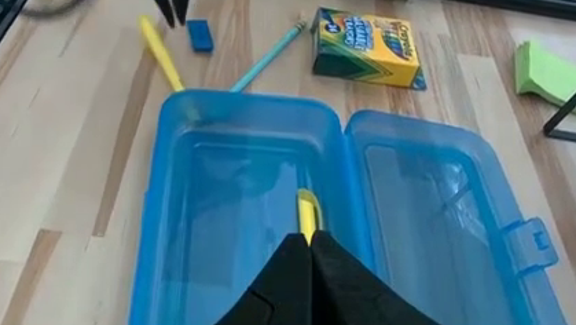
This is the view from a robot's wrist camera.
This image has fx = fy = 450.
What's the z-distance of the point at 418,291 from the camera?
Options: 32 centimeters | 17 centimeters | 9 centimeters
32 centimeters
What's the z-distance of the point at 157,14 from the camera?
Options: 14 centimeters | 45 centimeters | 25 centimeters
45 centimeters
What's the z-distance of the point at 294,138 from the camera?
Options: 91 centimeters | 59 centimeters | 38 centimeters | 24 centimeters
38 centimeters
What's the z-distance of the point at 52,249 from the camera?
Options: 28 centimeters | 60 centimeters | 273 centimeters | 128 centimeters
28 centimeters
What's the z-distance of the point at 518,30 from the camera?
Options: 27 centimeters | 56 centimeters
56 centimeters
